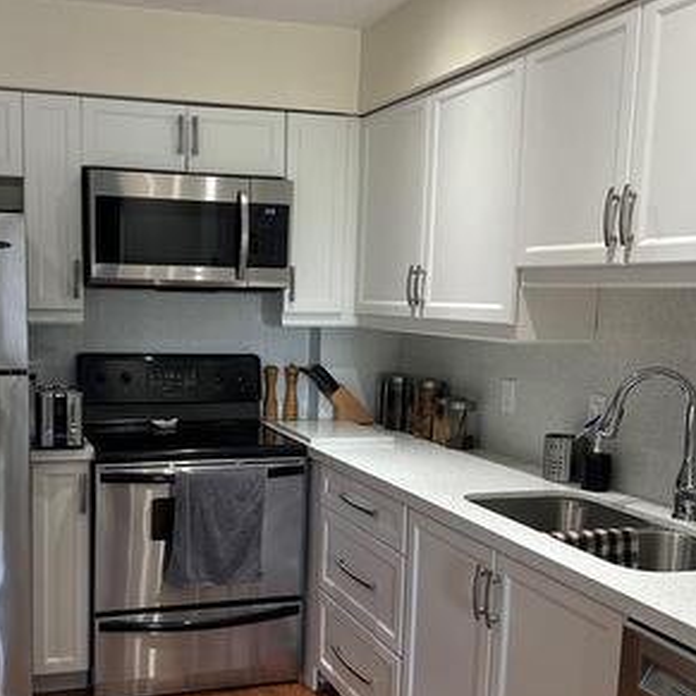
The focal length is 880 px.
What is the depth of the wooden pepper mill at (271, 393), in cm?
368.0
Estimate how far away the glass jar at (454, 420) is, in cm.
318.0
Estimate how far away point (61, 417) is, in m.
2.963
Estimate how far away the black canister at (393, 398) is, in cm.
362.5
